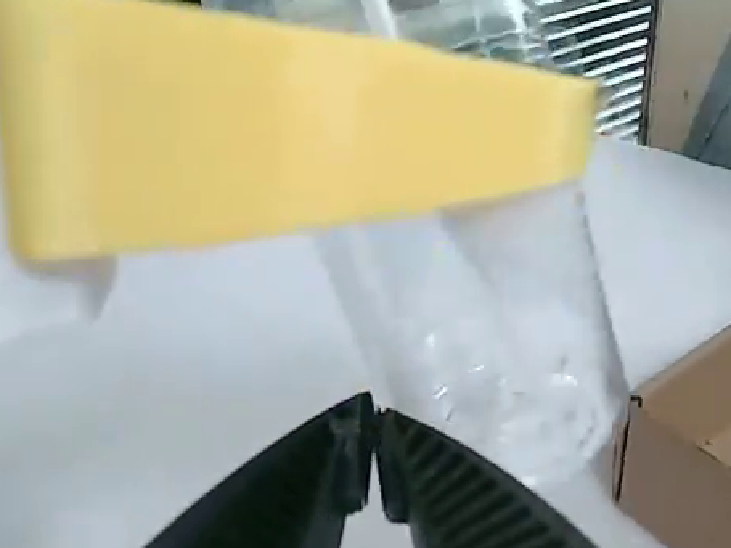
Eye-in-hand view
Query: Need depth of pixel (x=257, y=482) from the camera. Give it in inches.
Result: approximately 4 inches
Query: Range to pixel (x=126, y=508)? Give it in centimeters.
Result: approximately 29 centimeters
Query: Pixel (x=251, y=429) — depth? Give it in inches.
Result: approximately 13 inches
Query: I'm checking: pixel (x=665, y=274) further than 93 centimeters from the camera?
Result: no
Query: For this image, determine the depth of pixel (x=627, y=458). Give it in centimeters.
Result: approximately 25 centimeters
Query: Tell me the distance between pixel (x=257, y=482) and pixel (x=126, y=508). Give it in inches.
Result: approximately 8 inches
